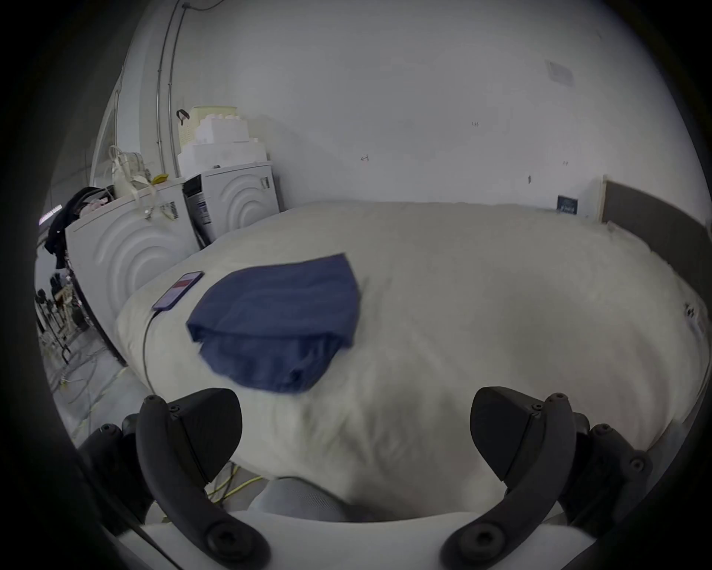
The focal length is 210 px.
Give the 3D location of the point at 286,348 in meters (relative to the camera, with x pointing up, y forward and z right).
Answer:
(-0.071, 0.221, -0.078)

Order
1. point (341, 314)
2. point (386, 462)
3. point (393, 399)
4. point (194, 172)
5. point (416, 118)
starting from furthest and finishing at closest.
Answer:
point (416, 118)
point (194, 172)
point (341, 314)
point (393, 399)
point (386, 462)

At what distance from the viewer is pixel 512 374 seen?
0.548 feet

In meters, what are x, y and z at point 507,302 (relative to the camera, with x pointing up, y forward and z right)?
(-0.025, 0.263, 0.227)

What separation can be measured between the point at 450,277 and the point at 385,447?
0.928 feet

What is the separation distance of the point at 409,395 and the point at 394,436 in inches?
1.66

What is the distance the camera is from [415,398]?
0.563 ft

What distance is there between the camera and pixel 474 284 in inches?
12.23

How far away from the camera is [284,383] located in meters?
0.19

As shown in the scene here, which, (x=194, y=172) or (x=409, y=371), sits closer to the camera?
(x=409, y=371)

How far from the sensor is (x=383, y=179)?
3.699 ft

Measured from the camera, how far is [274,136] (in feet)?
3.75

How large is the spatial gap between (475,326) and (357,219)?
1.902 ft

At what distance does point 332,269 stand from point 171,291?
442 mm

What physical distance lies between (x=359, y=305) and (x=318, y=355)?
0.374 ft

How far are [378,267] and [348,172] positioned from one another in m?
1.02

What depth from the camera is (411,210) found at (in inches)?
31.69

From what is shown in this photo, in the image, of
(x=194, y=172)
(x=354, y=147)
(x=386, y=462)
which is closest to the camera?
(x=386, y=462)

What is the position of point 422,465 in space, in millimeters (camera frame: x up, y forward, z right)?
(-141, 119, 51)

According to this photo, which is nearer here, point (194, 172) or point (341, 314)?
point (341, 314)

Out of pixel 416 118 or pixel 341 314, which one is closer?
pixel 341 314

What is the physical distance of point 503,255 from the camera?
15.34 inches

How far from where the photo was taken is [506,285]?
0.30 meters
